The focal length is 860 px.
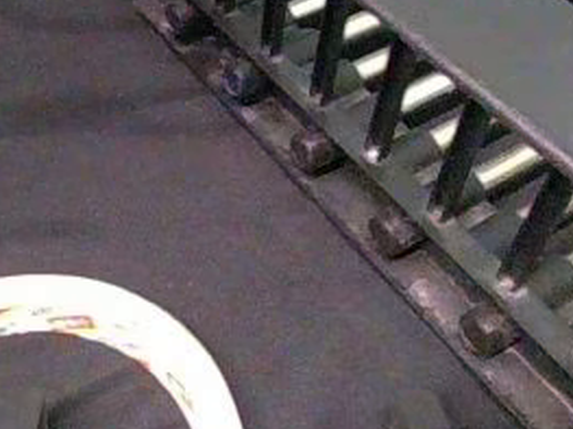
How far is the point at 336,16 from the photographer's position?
0.674 feet

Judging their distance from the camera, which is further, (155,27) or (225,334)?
(155,27)

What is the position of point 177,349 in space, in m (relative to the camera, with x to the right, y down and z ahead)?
(-0.025, 0.030, 0.191)

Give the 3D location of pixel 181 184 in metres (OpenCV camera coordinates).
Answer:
(-0.029, -0.008, 0.233)

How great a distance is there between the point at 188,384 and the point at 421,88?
0.107 metres

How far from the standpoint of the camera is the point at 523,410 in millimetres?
196

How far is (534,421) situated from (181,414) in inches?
3.00

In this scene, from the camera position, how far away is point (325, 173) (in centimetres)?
23.3

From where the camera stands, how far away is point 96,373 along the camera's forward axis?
195 mm

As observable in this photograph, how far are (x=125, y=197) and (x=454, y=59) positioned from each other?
4.42 inches

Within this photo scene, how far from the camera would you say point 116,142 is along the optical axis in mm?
240

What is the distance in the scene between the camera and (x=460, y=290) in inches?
8.25

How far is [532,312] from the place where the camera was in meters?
0.190

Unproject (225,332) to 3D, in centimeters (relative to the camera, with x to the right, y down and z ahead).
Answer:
(-1.5, 2.8, 20.5)

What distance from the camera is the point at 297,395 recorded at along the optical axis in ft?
0.646

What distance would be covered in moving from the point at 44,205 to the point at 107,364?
51mm

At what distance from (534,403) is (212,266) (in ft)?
0.263

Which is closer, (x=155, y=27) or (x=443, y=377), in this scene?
(x=443, y=377)

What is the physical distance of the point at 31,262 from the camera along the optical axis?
21.2 centimetres

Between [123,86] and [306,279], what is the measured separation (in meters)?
0.086
